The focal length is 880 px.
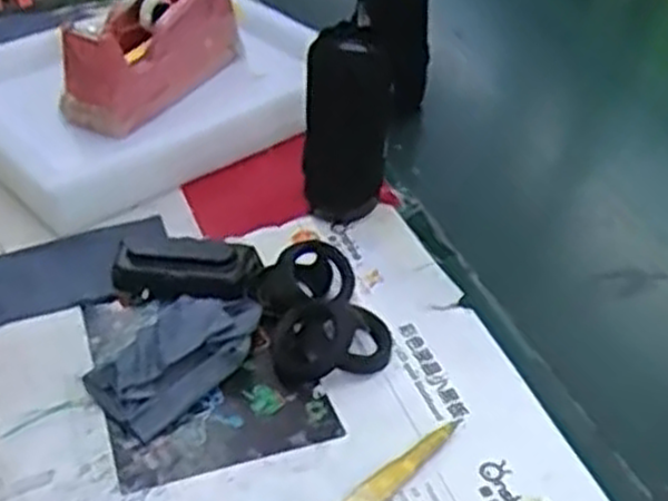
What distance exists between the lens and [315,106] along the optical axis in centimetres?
71.3

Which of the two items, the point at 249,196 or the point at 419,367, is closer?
the point at 419,367

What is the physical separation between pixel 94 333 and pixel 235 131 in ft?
0.843

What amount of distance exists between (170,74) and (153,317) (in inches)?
12.62

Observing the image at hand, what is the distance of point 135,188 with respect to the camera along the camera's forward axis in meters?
0.773

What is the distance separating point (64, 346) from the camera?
62.2cm

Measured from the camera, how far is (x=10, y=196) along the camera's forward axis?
2.633ft

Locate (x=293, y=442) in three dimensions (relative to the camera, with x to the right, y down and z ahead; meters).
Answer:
(-0.026, 0.123, 0.557)

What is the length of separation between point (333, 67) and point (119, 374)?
0.955ft

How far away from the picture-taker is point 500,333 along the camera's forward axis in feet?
2.061

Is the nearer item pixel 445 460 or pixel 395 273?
pixel 445 460

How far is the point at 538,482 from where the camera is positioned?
538 mm

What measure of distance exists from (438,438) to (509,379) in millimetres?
74

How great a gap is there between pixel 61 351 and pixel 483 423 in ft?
0.981

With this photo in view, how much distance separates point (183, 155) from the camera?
0.788m

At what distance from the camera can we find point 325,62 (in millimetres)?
695

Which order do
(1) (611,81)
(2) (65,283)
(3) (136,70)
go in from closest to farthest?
(2) (65,283) → (3) (136,70) → (1) (611,81)

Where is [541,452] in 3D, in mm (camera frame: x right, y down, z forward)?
(130, 127, 554)

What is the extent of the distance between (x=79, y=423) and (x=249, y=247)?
206 mm

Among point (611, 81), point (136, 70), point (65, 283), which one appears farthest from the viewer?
point (611, 81)

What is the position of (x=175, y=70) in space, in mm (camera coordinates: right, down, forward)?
(-157, -177, 879)

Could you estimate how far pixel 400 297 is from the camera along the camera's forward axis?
0.671 metres

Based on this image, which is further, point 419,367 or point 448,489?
point 419,367
